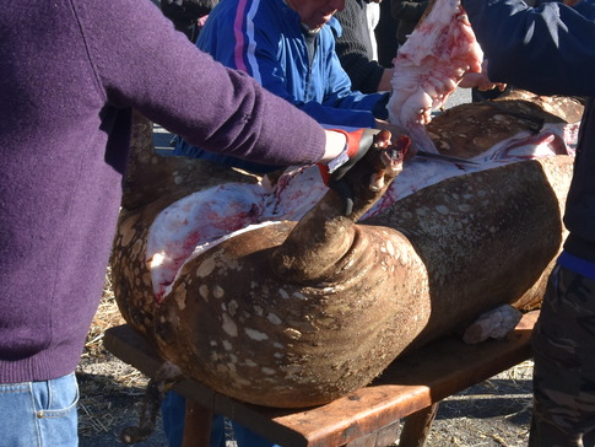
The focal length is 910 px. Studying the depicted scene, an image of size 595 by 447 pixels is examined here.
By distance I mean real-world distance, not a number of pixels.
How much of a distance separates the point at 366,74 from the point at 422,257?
1.79 m

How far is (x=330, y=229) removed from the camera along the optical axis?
6.79ft

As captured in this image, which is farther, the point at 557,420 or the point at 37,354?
the point at 557,420

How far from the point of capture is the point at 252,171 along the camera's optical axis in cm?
279

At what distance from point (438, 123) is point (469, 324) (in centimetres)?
76

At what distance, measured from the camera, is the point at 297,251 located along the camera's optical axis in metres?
2.10

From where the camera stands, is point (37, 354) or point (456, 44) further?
point (456, 44)

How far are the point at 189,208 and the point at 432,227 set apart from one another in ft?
2.31

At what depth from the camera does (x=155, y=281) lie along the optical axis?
2.42 meters

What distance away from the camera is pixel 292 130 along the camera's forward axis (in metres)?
1.76

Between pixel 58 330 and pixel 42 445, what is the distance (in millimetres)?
201

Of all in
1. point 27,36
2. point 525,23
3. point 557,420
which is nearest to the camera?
point 27,36

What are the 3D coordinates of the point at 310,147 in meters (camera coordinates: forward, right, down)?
(1.81, 0.03, -0.15)

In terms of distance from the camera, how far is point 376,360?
2367 mm

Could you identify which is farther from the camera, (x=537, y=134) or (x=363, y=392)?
(x=537, y=134)

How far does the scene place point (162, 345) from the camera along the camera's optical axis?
97.0 inches

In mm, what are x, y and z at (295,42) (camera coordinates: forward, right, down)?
(2696, -4, -536)

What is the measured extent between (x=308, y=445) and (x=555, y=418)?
82cm

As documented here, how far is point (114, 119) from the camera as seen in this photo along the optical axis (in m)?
1.60

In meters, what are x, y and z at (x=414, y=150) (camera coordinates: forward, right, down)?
(3.01, 0.39, -0.24)

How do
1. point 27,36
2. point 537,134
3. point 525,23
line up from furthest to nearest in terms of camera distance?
point 537,134, point 525,23, point 27,36

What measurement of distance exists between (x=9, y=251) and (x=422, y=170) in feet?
5.47

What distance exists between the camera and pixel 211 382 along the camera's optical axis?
2.35 m
